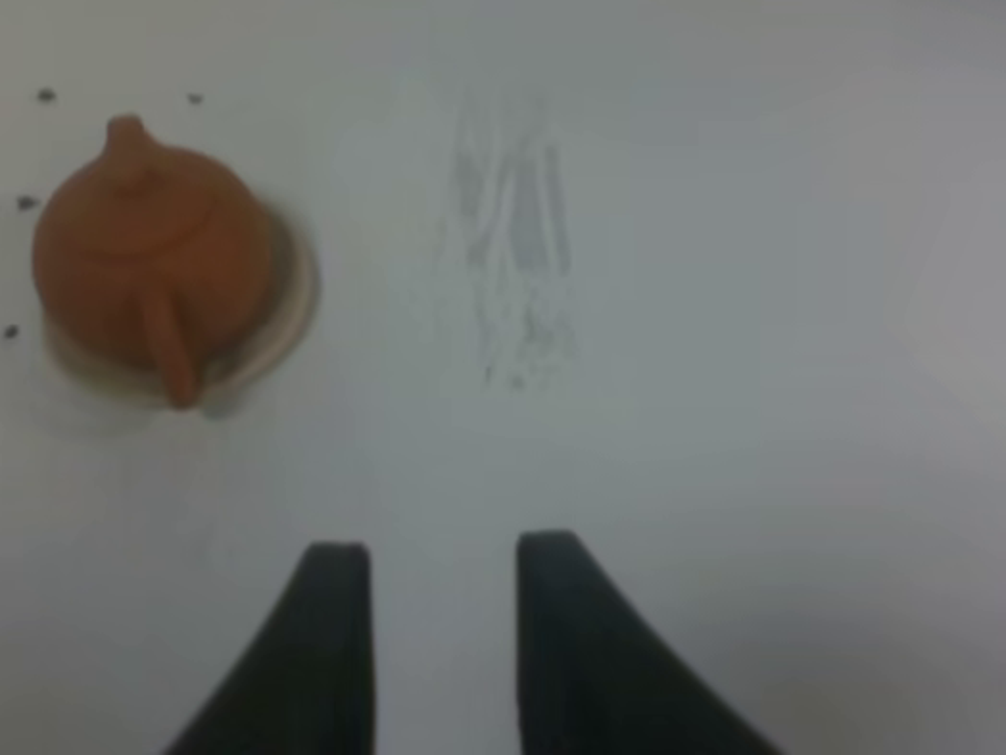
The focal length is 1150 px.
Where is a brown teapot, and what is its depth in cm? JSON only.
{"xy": [154, 237], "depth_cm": 40.7}
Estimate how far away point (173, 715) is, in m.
0.109
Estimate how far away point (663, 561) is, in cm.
38.2
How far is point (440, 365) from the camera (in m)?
0.440
